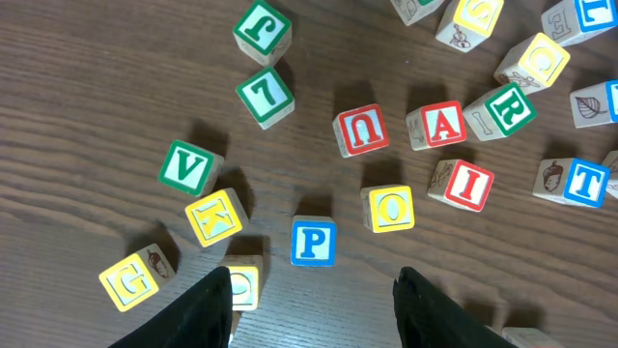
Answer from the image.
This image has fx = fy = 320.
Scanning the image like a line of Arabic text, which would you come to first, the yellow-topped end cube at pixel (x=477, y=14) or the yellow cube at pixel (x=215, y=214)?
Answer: the yellow-topped end cube
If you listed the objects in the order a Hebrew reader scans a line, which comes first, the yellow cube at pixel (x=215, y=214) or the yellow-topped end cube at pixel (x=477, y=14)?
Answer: the yellow-topped end cube
